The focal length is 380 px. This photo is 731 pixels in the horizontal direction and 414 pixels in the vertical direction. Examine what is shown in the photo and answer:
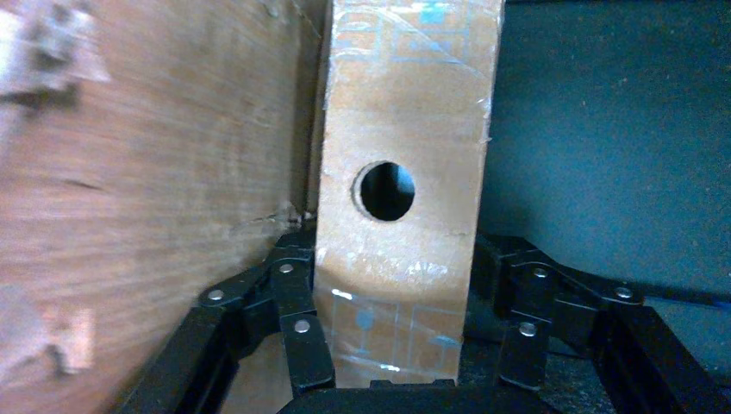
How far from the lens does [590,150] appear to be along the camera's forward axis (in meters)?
0.209

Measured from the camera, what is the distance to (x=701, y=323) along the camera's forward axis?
20.2 cm

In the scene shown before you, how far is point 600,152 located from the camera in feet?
0.681

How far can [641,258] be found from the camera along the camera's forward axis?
0.207m

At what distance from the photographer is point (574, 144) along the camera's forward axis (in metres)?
0.211

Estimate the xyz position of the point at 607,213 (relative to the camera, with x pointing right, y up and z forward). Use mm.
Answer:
(135, -1, 209)

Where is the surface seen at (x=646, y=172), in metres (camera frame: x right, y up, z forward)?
(0.153, 0.021, 0.203)

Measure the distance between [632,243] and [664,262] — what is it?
0.019 meters

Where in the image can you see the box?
(400, 111)

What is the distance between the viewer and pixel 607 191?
208 mm

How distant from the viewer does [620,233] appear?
8.20 inches

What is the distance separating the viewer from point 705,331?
0.201 metres
